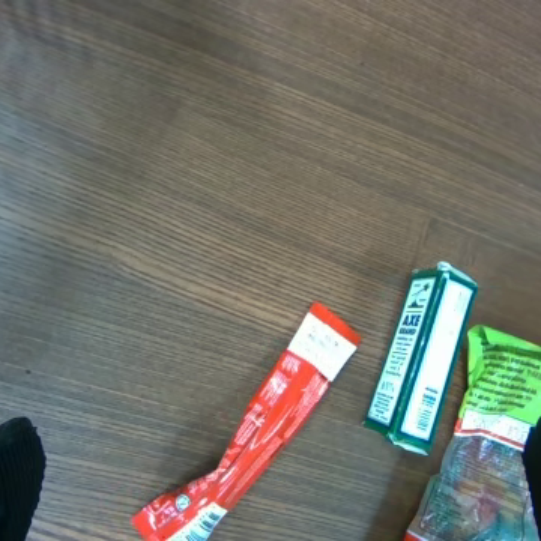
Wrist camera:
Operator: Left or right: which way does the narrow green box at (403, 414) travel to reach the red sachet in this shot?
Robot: left
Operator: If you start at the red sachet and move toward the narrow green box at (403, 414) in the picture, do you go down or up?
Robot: up
